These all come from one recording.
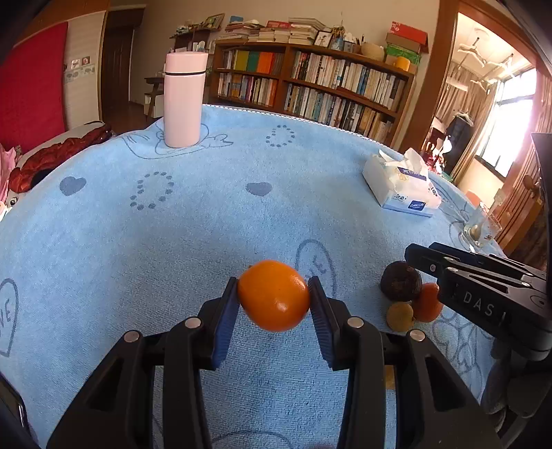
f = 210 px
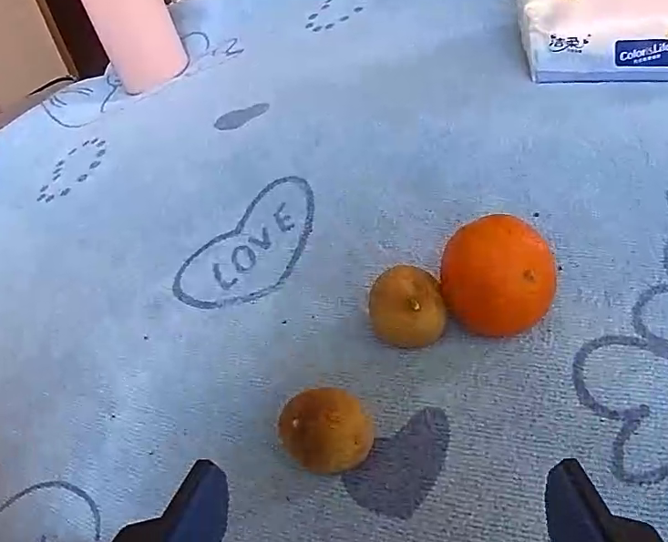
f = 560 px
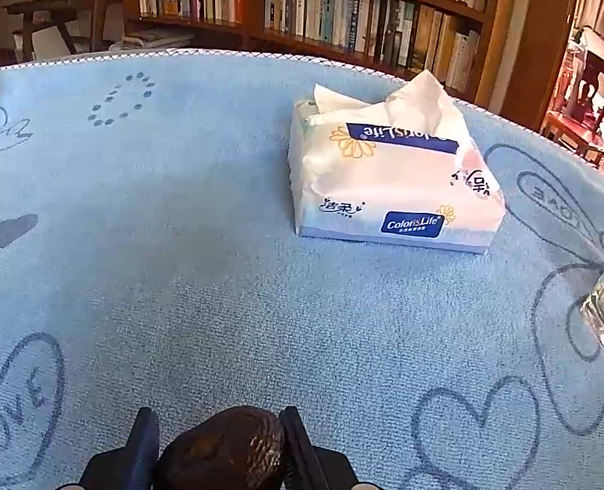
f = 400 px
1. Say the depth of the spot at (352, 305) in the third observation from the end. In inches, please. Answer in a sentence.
It's 6.6 inches away.
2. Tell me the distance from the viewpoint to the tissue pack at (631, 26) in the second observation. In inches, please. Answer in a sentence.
It's about 9.8 inches away.
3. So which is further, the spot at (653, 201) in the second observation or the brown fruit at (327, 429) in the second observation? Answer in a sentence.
The spot at (653, 201) in the second observation is further away.
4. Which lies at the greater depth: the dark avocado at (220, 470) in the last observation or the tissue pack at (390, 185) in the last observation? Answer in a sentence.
I'd go with the tissue pack.
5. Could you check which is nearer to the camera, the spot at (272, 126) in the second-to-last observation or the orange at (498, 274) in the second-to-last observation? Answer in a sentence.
The orange at (498, 274) in the second-to-last observation sits closer.
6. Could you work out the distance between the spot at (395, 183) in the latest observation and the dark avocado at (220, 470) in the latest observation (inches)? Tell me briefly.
Roughly 6.7 inches in a straight line.
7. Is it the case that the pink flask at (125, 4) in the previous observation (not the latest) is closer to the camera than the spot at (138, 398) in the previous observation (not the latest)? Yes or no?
no
